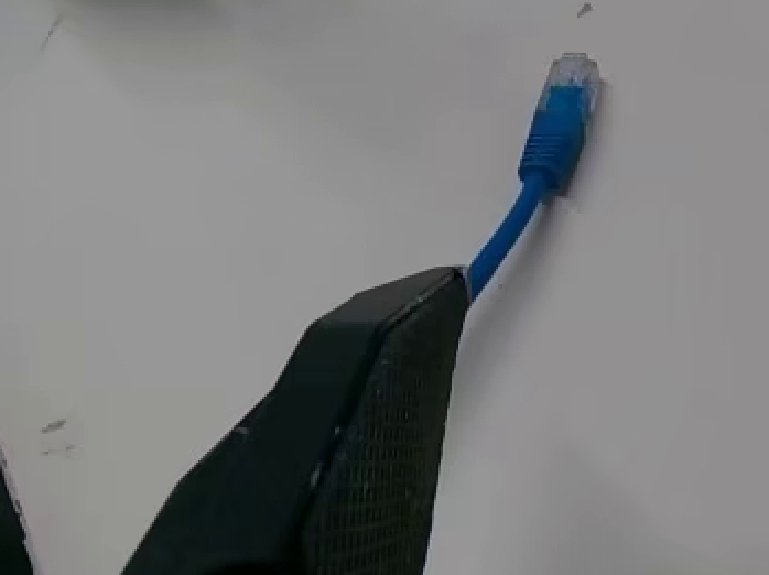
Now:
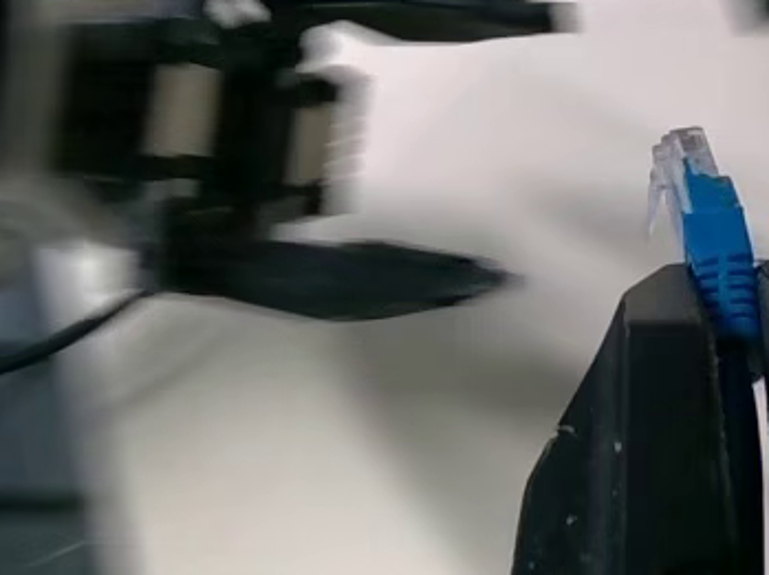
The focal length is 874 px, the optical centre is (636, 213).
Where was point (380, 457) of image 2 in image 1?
[98, 34]
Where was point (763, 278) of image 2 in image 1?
on the gripper
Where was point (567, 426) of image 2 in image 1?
on the gripper
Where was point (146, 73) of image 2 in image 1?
out of view
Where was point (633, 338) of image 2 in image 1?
on the gripper
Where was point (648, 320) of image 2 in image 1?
on the gripper
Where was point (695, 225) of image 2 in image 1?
on the gripper
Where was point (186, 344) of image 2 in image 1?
out of view
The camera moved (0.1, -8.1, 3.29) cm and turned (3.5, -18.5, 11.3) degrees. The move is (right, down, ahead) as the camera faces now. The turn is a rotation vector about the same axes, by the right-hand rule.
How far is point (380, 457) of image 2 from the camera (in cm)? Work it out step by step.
Match in image 1: (98, 34)
Lens distortion: small
Without the rotation = (98, 34) rotated by (-3.5, 18.5, -11.3) degrees = (418, 177)
Parallax in y = 177 - 457 = -280 px
Pixels from centre = 177 - 213 = -36 px
Depth = (focal length * move down - pixels from centre * move ahead) / parallax = (874 * (-8.1) - (-36) * 3.29) / (-280) = (-7079.4 - (-118.44)) / (-280) = -6960.96 / (-280) = 24.9 cm
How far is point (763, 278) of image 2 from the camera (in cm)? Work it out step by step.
Match in image 1: it moves with the camera, so can't triangulate
Depth by eye ~ 8.9 cm
